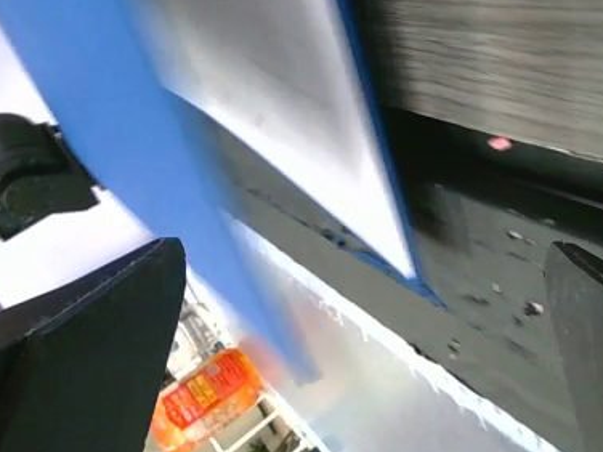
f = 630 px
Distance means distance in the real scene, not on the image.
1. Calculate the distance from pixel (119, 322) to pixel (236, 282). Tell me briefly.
roughly 10.3 centimetres
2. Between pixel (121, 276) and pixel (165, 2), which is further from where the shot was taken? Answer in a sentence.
Pixel (165, 2) lies farther out.
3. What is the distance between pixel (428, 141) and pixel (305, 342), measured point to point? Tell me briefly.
Roughly 33.5 centimetres in a straight line.
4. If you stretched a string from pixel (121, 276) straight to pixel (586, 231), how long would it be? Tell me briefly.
Best guess: 11.1 centimetres.
